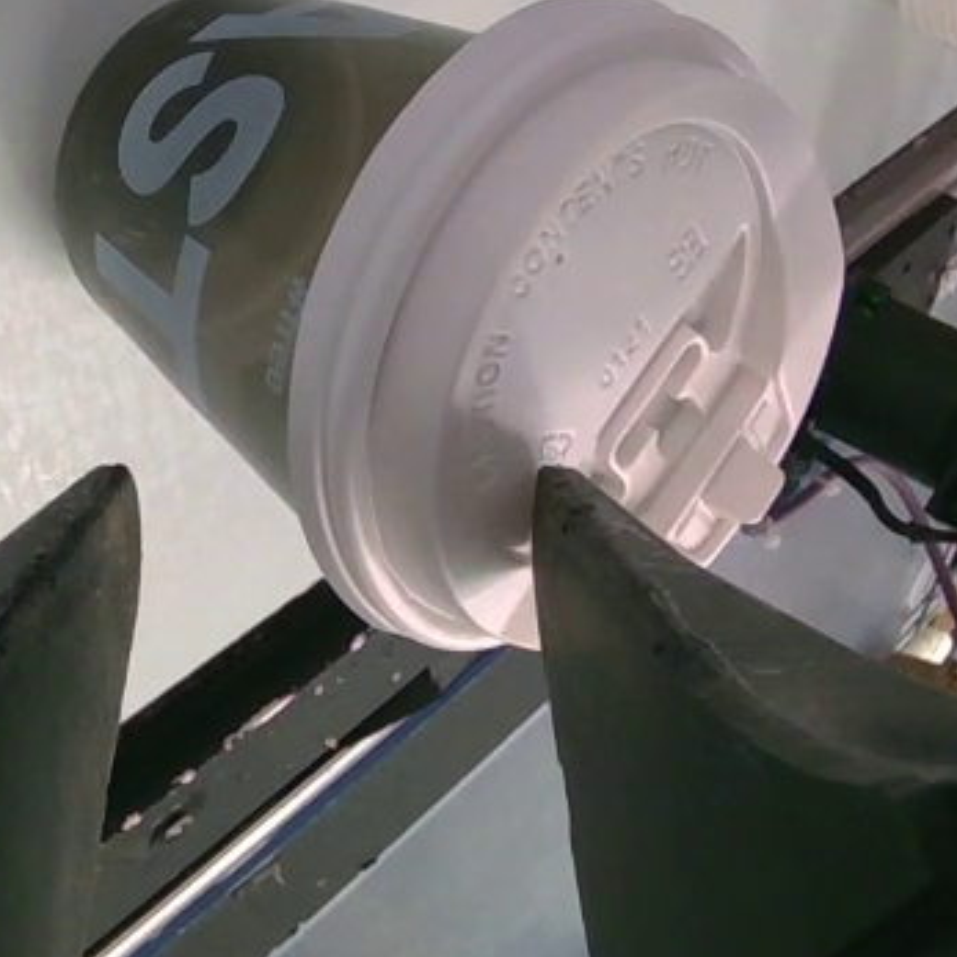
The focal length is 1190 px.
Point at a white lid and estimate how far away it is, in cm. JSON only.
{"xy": [577, 274], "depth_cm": 13.6}
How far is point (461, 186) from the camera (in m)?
0.127
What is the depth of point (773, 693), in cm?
7.7
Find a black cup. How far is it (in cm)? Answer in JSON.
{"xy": [246, 95], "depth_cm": 16.7}
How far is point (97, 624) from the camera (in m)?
0.120
